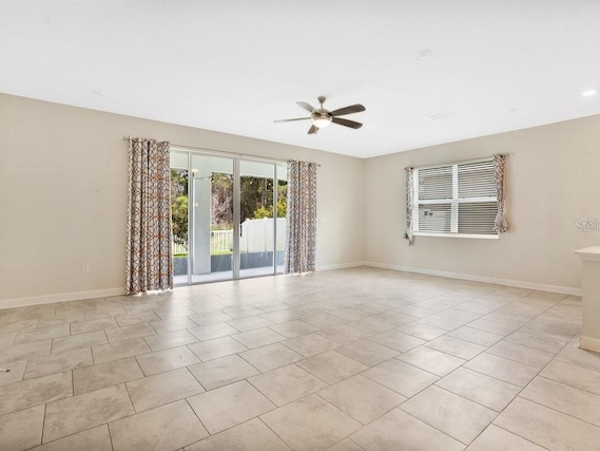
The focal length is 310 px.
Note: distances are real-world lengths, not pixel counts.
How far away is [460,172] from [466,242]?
141cm

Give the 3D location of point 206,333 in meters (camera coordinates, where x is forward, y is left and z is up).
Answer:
(3.24, 0.99, -1.13)

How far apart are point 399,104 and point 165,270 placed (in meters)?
4.43

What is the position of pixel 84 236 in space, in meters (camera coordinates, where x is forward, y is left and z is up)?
(4.57, 3.18, -0.16)

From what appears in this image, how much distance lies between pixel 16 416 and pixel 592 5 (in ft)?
15.9

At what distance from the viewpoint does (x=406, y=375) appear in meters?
2.36

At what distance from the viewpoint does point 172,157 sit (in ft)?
18.1

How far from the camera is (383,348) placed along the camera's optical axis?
2.87 m

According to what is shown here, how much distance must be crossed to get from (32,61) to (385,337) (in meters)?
4.66

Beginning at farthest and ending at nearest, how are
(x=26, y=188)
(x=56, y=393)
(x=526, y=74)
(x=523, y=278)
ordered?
(x=523, y=278) → (x=26, y=188) → (x=526, y=74) → (x=56, y=393)

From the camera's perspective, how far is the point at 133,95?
4086 millimetres

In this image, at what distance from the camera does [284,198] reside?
269 inches

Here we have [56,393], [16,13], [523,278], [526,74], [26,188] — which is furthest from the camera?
[523,278]

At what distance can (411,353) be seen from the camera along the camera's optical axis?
9.06 ft

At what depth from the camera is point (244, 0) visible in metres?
2.33

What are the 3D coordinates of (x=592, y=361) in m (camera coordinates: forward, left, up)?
(2.59, -2.47, -1.15)

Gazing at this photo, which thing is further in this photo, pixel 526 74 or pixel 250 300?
pixel 250 300

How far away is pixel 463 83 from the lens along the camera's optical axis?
3.65m

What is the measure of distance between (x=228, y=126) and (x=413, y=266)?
499 cm

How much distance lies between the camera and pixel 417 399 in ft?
6.68

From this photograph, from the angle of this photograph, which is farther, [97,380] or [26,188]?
[26,188]

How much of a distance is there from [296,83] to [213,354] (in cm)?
308

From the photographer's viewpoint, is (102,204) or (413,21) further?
(102,204)
